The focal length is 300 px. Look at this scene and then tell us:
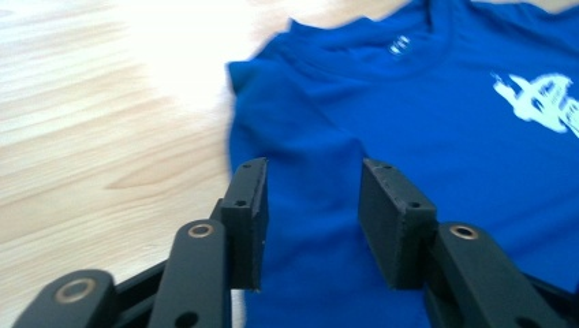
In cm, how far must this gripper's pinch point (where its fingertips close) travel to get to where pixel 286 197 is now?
3.0

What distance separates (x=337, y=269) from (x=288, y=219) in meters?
0.030

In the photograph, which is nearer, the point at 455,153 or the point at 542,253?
the point at 542,253

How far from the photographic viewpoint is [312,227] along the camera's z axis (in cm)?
13.2

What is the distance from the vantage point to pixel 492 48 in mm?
219

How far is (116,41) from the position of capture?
0.198 meters

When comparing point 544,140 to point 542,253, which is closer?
point 542,253

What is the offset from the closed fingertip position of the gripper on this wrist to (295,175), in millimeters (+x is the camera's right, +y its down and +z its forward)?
(-7, -1, 30)

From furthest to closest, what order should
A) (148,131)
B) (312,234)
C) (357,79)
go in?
1. (357,79)
2. (148,131)
3. (312,234)

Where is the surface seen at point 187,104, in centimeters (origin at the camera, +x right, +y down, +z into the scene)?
(-5.8, -3.4, 17.2)

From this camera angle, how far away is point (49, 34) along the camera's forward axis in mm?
197

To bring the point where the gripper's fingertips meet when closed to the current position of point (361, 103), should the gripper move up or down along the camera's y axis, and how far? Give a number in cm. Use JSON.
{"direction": "up", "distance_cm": 4.3}

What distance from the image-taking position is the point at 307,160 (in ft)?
0.477

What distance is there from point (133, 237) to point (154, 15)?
0.554ft

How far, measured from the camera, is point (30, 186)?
138 mm

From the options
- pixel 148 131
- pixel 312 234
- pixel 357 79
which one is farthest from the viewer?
pixel 357 79

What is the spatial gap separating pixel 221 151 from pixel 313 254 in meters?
0.071

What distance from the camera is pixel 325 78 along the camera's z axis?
184mm

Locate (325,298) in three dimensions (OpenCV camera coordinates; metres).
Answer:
(0.015, 0.053, 0.116)

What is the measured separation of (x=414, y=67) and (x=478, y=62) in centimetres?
5.2

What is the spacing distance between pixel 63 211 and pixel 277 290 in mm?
103

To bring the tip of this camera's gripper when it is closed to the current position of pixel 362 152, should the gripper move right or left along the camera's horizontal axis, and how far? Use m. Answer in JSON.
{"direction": "right", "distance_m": 0.029}

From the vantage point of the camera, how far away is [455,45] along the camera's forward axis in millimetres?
215

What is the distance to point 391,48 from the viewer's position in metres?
0.208

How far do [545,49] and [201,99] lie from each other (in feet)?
0.840

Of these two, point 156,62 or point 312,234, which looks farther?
point 156,62

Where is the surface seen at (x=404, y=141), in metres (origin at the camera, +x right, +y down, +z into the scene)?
(0.066, -0.012, 0.166)
